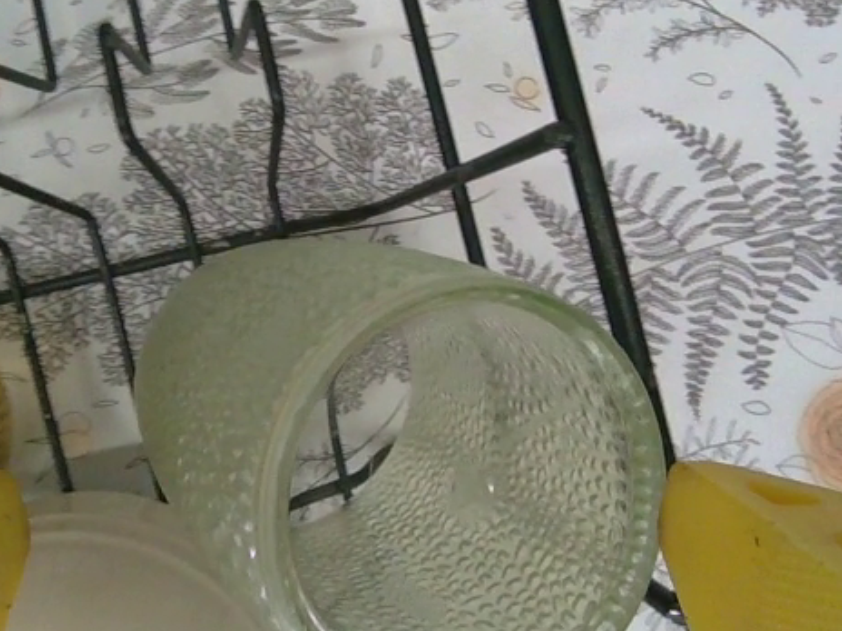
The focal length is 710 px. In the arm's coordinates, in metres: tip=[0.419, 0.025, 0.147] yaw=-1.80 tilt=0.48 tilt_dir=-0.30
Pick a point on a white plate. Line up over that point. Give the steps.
White plate: pixel (120, 593)
Where the gripper would land: (321, 363)
Offset right in the image ≈ -0.049 m
Offset up in the image ≈ -0.044 m
Image right, in the arm's axes = (cos(yaw), sin(yaw)) = (cos(-1.80), sin(-1.80)) = (-0.227, -0.974)
Image up, in the arm's axes = (-sin(yaw), cos(yaw)) = (0.974, -0.227)
Move = offset right × image right + offset up × image up = -0.049 × (-0.227, -0.974) + (-0.044) × (0.974, -0.227) = (-0.032, 0.058) m
Target = tip + move = (0.419, 0.025) + (-0.032, 0.058) = (0.387, 0.083) m
Length of the move = √((-0.032)² + 0.058²) = 0.066 m
Lined up to begin with (within 0.02 m)? 0.066 ≥ 0.02, so no
